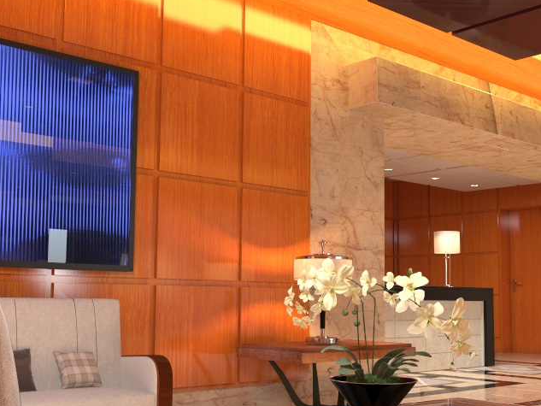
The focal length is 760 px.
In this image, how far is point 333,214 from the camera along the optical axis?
6897 millimetres

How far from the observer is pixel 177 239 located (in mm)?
5680

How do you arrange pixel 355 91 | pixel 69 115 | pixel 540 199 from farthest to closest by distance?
pixel 540 199 > pixel 355 91 > pixel 69 115

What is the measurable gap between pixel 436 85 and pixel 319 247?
2.11m

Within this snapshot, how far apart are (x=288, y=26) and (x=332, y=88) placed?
2.45ft

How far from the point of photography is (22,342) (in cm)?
450

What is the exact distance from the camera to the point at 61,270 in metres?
5.04

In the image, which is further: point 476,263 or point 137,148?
point 476,263

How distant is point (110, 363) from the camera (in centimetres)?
486

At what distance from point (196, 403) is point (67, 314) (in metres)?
1.46

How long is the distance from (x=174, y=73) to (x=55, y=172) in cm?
132

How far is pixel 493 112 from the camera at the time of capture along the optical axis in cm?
817

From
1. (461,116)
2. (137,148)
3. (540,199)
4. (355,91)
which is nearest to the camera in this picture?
(137,148)

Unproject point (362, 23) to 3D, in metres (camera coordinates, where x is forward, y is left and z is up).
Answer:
(7.37, -0.89, 1.74)

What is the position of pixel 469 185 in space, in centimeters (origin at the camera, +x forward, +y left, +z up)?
(1313, -345, 29)

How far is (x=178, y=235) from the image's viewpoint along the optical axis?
5687mm

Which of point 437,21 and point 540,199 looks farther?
point 540,199

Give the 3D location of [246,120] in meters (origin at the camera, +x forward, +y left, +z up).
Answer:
(6.24, 0.20, 0.68)

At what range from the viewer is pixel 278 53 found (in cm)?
655

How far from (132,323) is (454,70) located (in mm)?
4842

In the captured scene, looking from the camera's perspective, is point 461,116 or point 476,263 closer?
point 461,116

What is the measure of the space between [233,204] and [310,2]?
2.12m

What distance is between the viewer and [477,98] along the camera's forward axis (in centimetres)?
798
